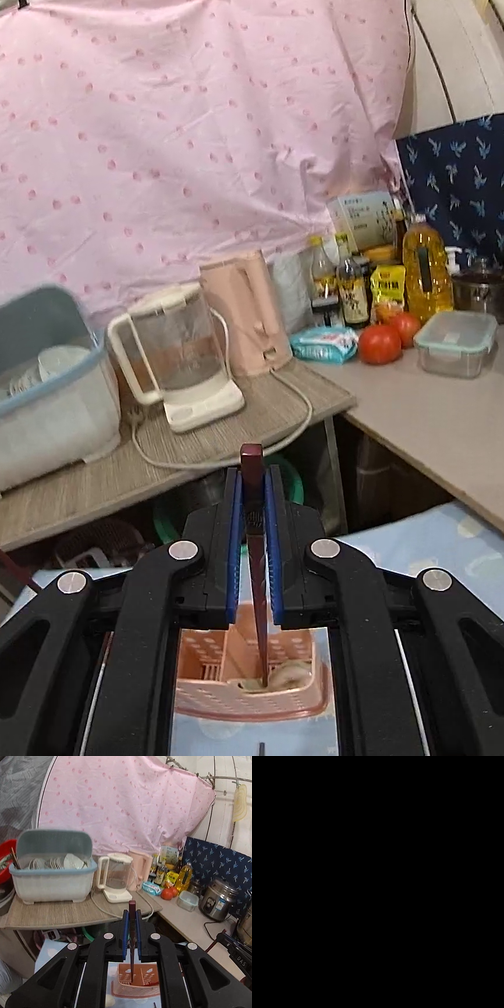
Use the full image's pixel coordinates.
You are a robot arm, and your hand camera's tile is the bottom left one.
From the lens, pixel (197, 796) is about 0.76 meters away.
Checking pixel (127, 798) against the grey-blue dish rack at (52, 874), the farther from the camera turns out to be pixel (127, 798).
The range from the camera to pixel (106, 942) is 0.07 meters.
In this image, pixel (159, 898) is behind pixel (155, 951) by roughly 0.72 meters.
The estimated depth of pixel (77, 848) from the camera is 0.58 meters.
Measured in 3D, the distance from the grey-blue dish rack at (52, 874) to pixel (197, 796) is 1.28 meters.
